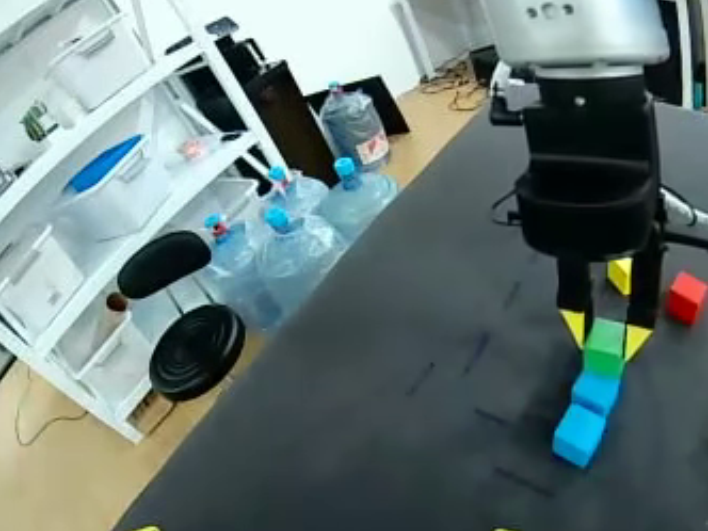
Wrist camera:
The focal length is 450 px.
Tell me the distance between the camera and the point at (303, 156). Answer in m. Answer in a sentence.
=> The z-distance from the camera to the point at (303, 156) is 1.94 metres.
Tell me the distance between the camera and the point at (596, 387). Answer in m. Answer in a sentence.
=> The z-distance from the camera to the point at (596, 387) is 0.29 metres.
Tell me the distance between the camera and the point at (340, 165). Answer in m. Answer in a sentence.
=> The z-distance from the camera to the point at (340, 165) is 1.36 metres.
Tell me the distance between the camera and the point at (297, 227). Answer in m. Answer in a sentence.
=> The z-distance from the camera to the point at (297, 227) is 1.33 metres.
